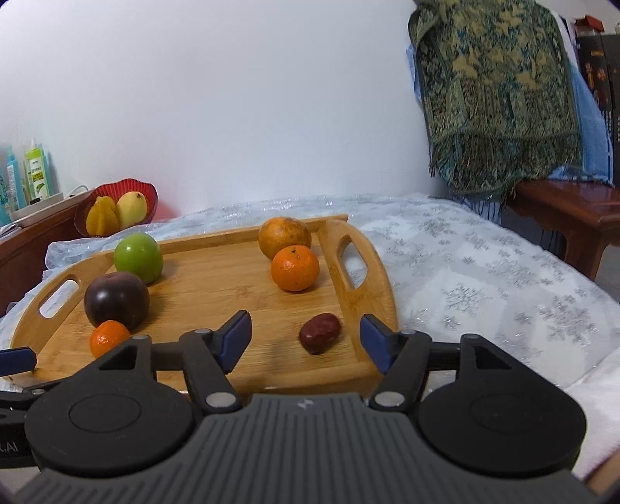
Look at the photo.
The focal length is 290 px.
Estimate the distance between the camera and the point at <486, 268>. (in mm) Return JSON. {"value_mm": 269}
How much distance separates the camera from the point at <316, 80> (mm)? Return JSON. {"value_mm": 633}
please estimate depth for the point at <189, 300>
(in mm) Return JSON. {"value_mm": 256}
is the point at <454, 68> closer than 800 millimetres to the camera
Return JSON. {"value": true}
